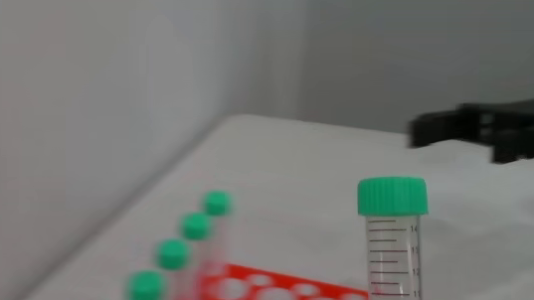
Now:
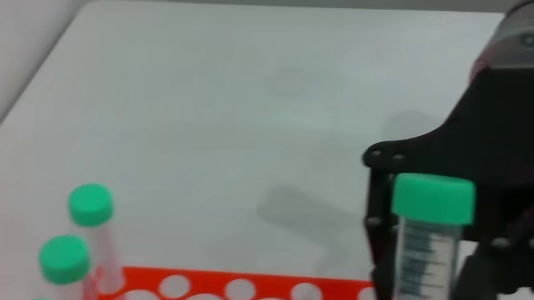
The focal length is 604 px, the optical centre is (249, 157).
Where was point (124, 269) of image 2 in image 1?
[227, 264]
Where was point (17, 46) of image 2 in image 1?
[175, 132]
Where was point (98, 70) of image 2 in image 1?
[231, 159]
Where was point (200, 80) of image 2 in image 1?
[308, 176]
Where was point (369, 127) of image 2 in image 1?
[444, 228]
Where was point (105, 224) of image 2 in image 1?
[222, 216]
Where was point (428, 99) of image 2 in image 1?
[502, 216]
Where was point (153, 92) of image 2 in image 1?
[269, 179]
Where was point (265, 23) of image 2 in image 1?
[370, 144]
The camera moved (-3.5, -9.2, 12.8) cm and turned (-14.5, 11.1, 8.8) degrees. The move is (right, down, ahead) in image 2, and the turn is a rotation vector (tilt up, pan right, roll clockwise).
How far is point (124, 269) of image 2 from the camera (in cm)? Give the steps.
Same point in image 1: (227, 264)
Lens distortion: small
With the camera's turn undone = (227, 264) rotated by (14.5, -11.1, -8.8) degrees = (114, 122)
Shift in y = 122 - 269 = -147 px
Pixels from centre = 122 - 157 = -35 px
Depth = (focal length × move down - pixels from centre × move ahead) / shift = (604 × (-9.2) - (-35) × 12.8) / (-147) = (-5556.8 - (-448)) / (-147) = -5108.8 / (-147) = 34.8 cm
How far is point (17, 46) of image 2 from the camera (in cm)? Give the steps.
Same point in image 1: (175, 132)
Lens distortion: small
With the camera's turn undone = (175, 132) rotated by (14.5, -11.1, -8.8) degrees = (30, -8)
Shift in y = -8 - 46 = -54 px
Pixels from centre = -8 - 157 = -165 px
Depth = (focal length × move down - pixels from centre × move ahead) / shift = (604 × (-9.2) - (-165) × 12.8) / (-54) = (-5556.8 - (-2112)) / (-54) = -3444.8 / (-54) = 63.8 cm
